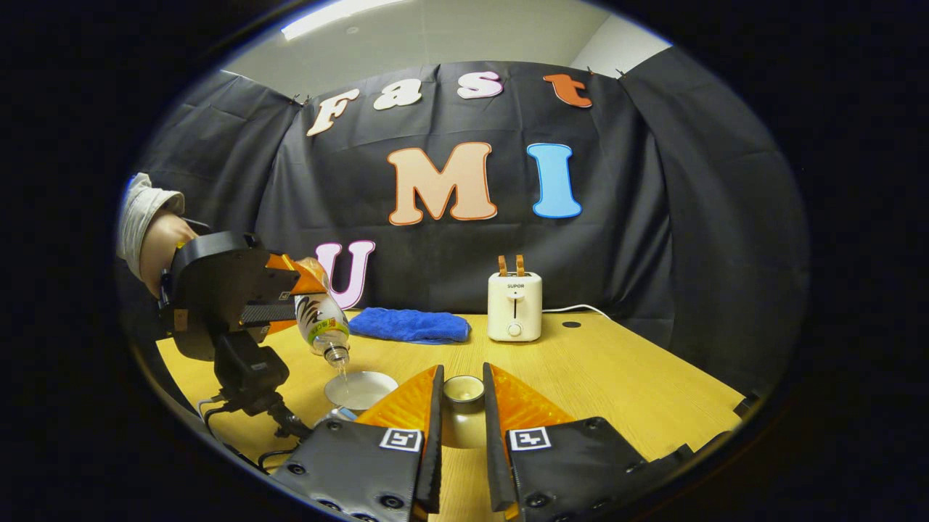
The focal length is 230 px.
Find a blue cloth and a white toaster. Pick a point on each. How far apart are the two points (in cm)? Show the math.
Blue cloth: at (408, 323), depth ≈ 60.1 cm
White toaster: at (514, 308), depth ≈ 50.5 cm
Gap across the image ≈ 27.5 cm
Depth gap = 60.1 − 50.5 = 9.6 cm
Total distance = √(gap across the image² + depth gap²) = √(27.5² + 9.6²) = 29.1 cm
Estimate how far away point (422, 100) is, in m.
0.821
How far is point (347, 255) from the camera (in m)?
0.909
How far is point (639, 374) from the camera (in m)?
0.272
